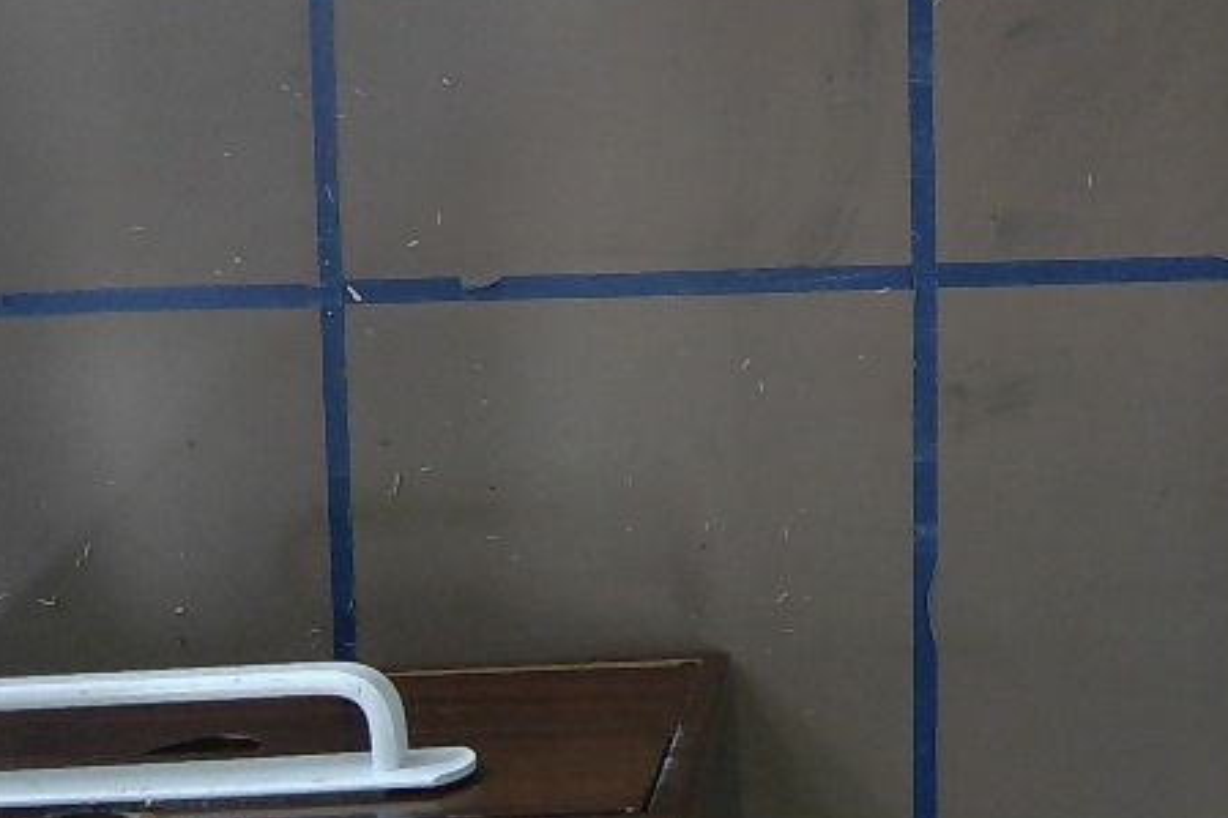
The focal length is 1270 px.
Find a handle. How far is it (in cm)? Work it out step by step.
Position in the image: (395, 767)
Edge pixels: (158, 672), (164, 795)
Apparent span = √((164 - 158)² + (795 - 672)²) = 123 px
Physical span ≈ 3.9 cm
Distance = focal length · physical span / apparent span = 1270 · 3.9 / 123 = 40.3 cm
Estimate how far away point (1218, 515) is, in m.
0.516
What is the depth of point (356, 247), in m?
0.524
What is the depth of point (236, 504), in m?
0.536
